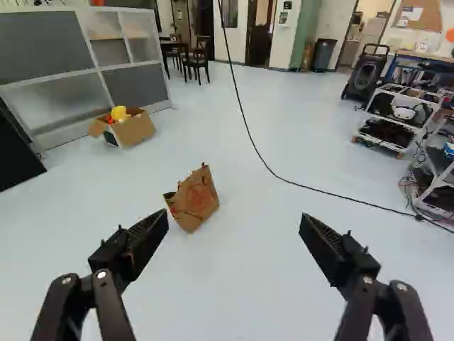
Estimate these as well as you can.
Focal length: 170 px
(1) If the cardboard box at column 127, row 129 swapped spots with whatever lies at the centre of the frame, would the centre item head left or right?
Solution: Left
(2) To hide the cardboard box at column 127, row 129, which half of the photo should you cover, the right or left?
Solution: Left
